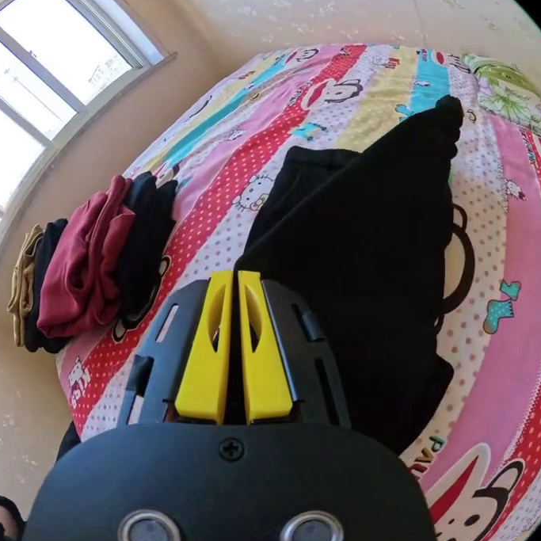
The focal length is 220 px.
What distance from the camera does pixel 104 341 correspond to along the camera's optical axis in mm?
333

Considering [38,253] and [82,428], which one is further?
[38,253]

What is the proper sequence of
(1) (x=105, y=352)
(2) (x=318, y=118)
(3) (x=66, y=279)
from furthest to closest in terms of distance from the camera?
(2) (x=318, y=118)
(1) (x=105, y=352)
(3) (x=66, y=279)

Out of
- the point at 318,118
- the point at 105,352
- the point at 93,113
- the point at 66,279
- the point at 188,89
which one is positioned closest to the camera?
the point at 66,279

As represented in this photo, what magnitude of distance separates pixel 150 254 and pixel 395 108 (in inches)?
22.77

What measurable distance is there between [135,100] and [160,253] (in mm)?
1097

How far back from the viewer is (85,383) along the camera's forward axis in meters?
0.289

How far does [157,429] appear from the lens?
0.141 feet

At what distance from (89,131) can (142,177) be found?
0.851m

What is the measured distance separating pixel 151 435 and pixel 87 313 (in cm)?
35.2

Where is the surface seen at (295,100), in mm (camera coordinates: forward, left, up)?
(486, -83, 435)

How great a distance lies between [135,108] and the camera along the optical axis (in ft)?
2.803

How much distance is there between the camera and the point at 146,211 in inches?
14.56

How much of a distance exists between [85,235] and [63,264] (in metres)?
0.078

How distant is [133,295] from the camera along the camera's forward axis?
0.320 meters

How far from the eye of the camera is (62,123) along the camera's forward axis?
70.3cm

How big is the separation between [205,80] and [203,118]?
2.587 feet

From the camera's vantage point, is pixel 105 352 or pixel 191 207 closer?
pixel 105 352

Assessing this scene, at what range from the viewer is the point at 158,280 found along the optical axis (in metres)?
0.363

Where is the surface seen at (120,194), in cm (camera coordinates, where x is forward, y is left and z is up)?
(35.1, 28.3, 15.2)

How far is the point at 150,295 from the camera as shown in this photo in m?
0.353

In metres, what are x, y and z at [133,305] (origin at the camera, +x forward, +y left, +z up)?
(0.323, 0.229, -0.058)

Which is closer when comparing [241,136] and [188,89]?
[241,136]
